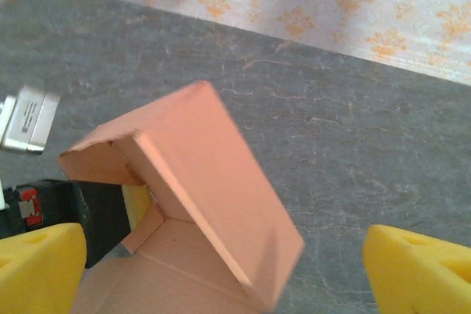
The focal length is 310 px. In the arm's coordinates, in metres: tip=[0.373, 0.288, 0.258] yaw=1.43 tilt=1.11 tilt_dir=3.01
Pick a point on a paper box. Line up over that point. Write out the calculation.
Paper box: pixel (218, 243)
Going straight down, the gripper lands at: (227, 270)
Gap right in the image ≈ -0.003 m
Gap up in the image ≈ 0.008 m
Image right, in the arm's axes = (cos(yaw), sin(yaw)) = (cos(1.43), sin(1.43)) = (0.140, 0.990)
Image up, in the arm's axes = (-sin(yaw), cos(yaw)) = (-0.990, 0.140)
Move = gap right * image right + gap up * image up = -0.003 * (0.140, 0.990) + 0.008 * (-0.990, 0.140) = (-0.008, -0.002) m
New position = tip + move = (0.373, 0.288) + (-0.008, -0.002) = (0.365, 0.286) m
Length of the move = sqrt((-0.008)^2 + (-0.002)^2) = 0.008 m
Lined up to begin with (within 0.02 m)? 0.008 < 0.02, so yes
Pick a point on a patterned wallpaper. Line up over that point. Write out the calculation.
Patterned wallpaper: pixel (385, 1)
Going straight down, the gripper lands at: (227, 270)
Gap right in the image ≈ 0.221 m
Gap up in the image ≈ 0.361 m
Image right, in the arm's axes = (cos(yaw), sin(yaw)) = (cos(1.43), sin(1.43)) = (0.140, 0.990)
Image up, in the arm's axes = (-sin(yaw), cos(yaw)) = (-0.990, 0.140)
Move = gap right * image right + gap up * image up = 0.221 * (0.140, 0.990) + 0.361 * (-0.990, 0.140) = (-0.326, 0.269) m
New position = tip + move = (0.373, 0.288) + (-0.326, 0.269) = (0.047, 0.557) m
Length of the move = sqrt((-0.326)^2 + 0.269^2) = 0.423 m
Lined up to begin with (within 0.02 m)? 0.423 >= 0.02, so no
